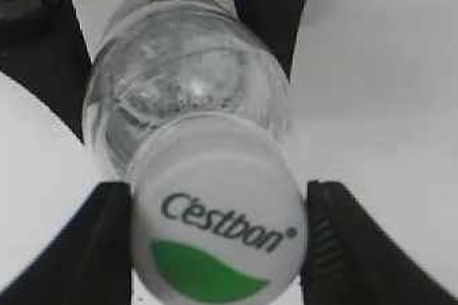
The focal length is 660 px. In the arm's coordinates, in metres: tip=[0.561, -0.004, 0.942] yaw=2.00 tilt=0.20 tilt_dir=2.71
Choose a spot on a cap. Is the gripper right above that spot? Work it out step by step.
Cap: at (218, 235)
Going straight down, the gripper lands at: (220, 234)
Offset right in the image ≈ -0.002 m
Offset up in the image ≈ 0.005 m
Image right, in the arm's axes = (cos(yaw), sin(yaw)) = (cos(2.00), sin(2.00)) = (-0.416, 0.909)
Image up, in the arm's axes = (-sin(yaw), cos(yaw)) = (-0.909, -0.416)
Move = offset right · image right + offset up · image up = -0.002 · (-0.416, 0.909) + 0.005 · (-0.909, -0.416) = (-0.004, -0.004) m
New position = tip + move = (0.561, -0.004) + (-0.004, -0.004) = (0.557, -0.008) m
Length of the move = √((-0.004)² + (-0.004)²) = 0.006 m
Lined up (within 0.02 m)? 0.006 < 0.02, so yes
